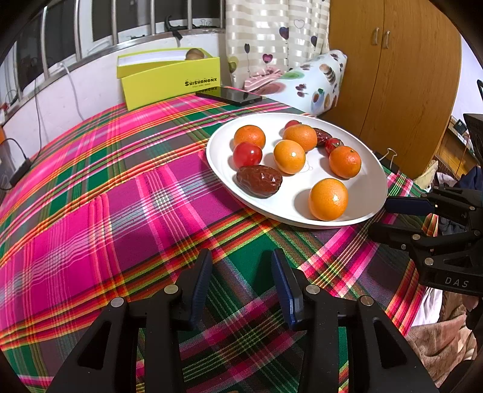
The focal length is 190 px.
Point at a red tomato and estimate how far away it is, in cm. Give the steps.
Pixel: (247, 153)
Endpoints: (232, 156), (261, 151)
Span in the image = √((261 − 232)² + (156 − 151)²) = 29 px
True span ≈ 2.8 cm
Depth = focal length × true span / span in the image = 190 × 2.8 / 29 = 18.3 cm
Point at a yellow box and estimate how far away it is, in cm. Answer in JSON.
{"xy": [153, 79], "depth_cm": 34.7}
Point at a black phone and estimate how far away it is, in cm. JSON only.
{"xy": [235, 97], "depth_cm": 34.6}
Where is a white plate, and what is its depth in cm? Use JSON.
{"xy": [287, 206], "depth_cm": 15.3}
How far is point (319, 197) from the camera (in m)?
0.13
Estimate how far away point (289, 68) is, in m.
0.66
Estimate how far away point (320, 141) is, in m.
0.21
